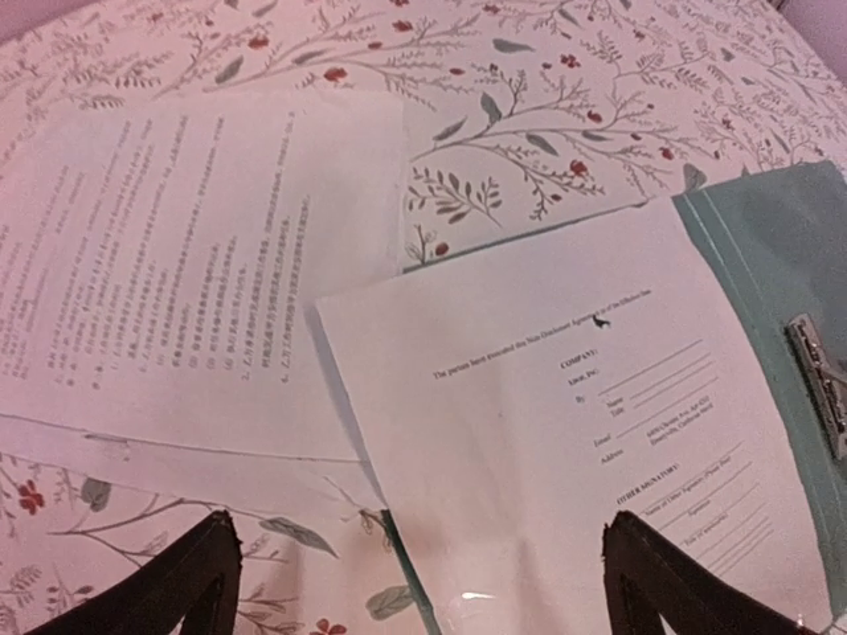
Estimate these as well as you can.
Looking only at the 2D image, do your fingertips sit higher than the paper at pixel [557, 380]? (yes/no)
no
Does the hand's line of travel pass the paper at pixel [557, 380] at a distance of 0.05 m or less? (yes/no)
no
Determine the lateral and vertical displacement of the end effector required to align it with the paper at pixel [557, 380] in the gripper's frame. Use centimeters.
right: 6.2, then down: 2.5
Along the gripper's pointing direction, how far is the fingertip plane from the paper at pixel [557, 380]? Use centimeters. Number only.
10.4
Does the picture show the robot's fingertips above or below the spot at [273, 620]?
above
